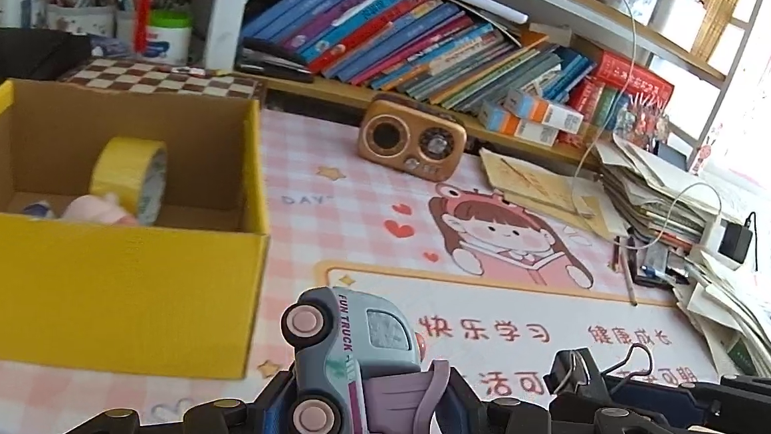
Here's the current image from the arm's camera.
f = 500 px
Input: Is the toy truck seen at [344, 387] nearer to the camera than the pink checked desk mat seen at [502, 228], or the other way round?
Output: The toy truck sits closer.
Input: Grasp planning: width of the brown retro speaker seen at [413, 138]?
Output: About 8.6 centimetres.
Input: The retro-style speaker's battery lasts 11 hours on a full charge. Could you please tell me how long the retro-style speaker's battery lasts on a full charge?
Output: 11 hours
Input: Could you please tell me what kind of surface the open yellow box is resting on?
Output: A desk with a patterned mat
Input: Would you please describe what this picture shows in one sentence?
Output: A gripper holds a small toy truck above a cluttered desk with a pink illustrated mat, an open yellow box, a retro-style speaker, stacks of paper and a row of books.
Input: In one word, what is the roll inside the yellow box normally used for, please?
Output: Sticking
